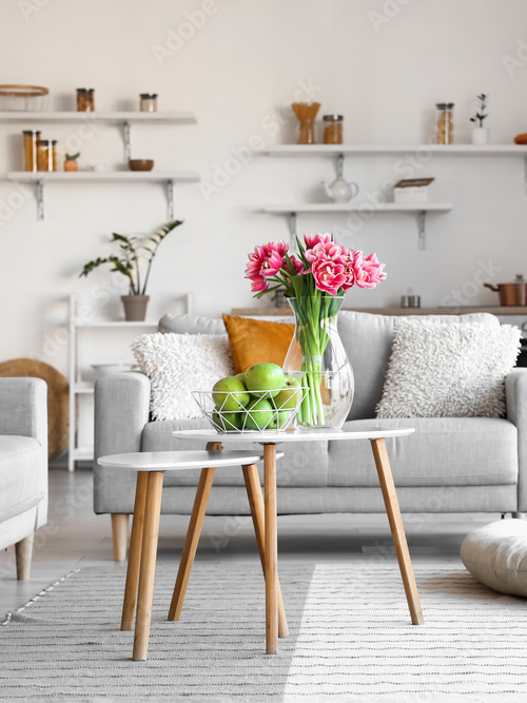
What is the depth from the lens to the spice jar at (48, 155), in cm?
573.8
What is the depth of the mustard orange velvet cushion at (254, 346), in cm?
341.4
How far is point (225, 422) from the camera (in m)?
2.11
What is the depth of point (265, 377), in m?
2.12
